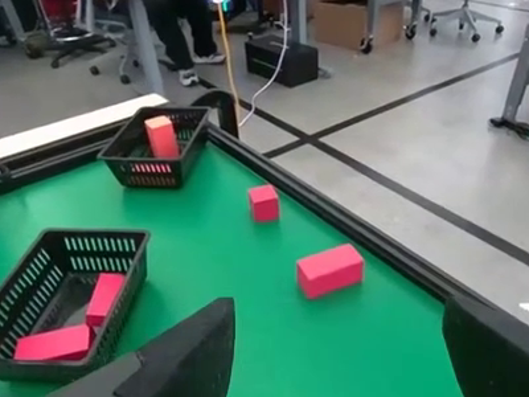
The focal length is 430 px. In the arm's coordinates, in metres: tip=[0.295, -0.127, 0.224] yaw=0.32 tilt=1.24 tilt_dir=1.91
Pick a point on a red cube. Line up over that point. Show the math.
Red cube: pixel (263, 200)
Spot straight below the gripper: below the image
Offset right in the image ≈ -0.062 m
Offset up in the image ≈ 0.342 m
Image right, in the arm's axes = (cos(yaw), sin(yaw)) = (cos(0.32), sin(0.32)) = (0.949, 0.315)
Image up, in the arm's axes = (-sin(yaw), cos(yaw)) = (-0.315, 0.949)
Move = offset right × image right + offset up × image up = -0.062 × (0.949, 0.315) + 0.342 × (-0.315, 0.949) = (-0.167, 0.305) m
Goal = tip + move = (0.295, -0.127) + (-0.167, 0.305) = (0.128, 0.178) m
Distance to move = √((-0.167)² + 0.305²) = 0.348 m
Lined up already (within 0.02 m)? 0.348 ≥ 0.02, so no
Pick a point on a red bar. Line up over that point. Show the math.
Red bar: pixel (328, 270)
Spot straight below the gripper: below the image
Offset right in the image ≈ 0.008 m
Offset up in the image ≈ 0.225 m
Image right, in the arm's axes = (cos(yaw), sin(yaw)) = (cos(0.32), sin(0.32)) = (0.949, 0.315)
Image up, in the arm's axes = (-sin(yaw), cos(yaw)) = (-0.315, 0.949)
Move = offset right × image right + offset up × image up = 0.008 × (0.949, 0.315) + 0.225 × (-0.315, 0.949) = (-0.063, 0.216) m
Goal = tip + move = (0.295, -0.127) + (-0.063, 0.216) = (0.232, 0.089) m
Distance to move = √((-0.063)² + 0.216²) = 0.225 m
Lined up already (within 0.02 m)? 0.225 ≥ 0.02, so no
